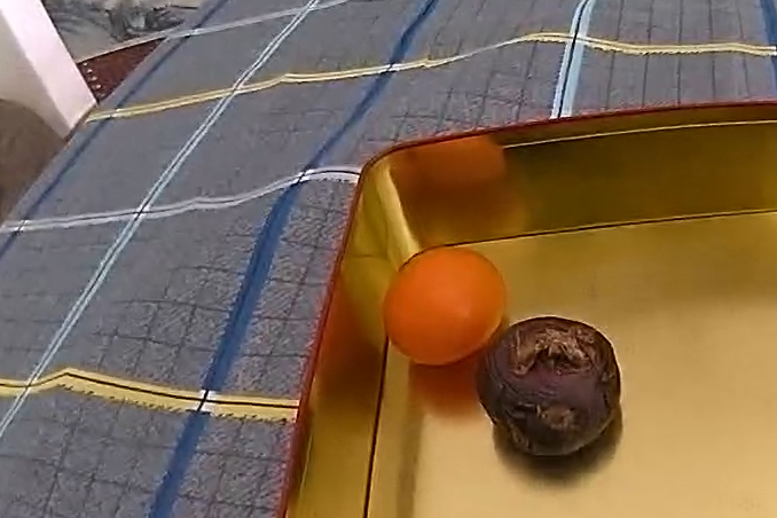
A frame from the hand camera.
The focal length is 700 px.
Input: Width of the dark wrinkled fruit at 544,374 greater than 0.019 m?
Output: Yep
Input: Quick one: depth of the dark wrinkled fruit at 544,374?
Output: That's 0.184 m.
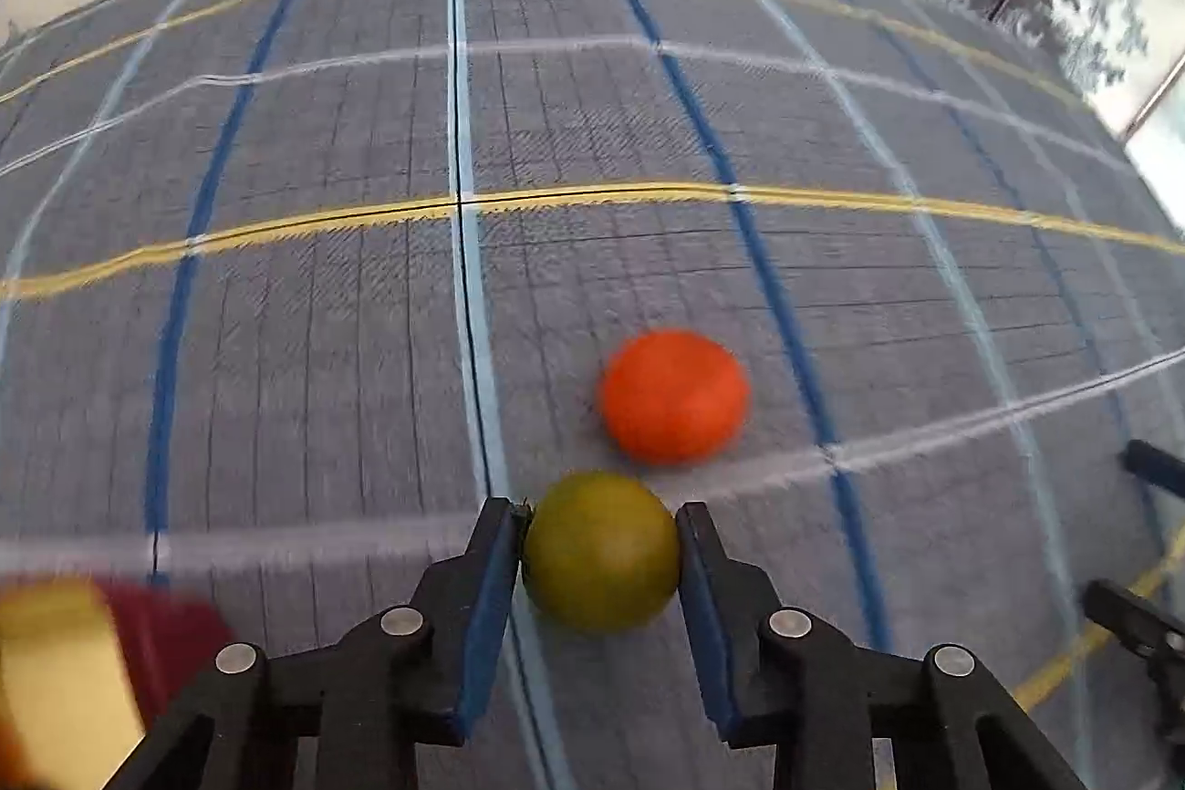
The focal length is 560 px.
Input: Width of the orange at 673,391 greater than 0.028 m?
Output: Yep
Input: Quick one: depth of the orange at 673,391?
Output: That's 0.136 m.
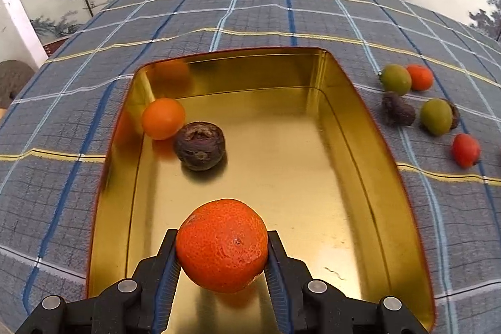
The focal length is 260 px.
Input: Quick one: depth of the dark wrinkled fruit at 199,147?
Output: That's 0.185 m.
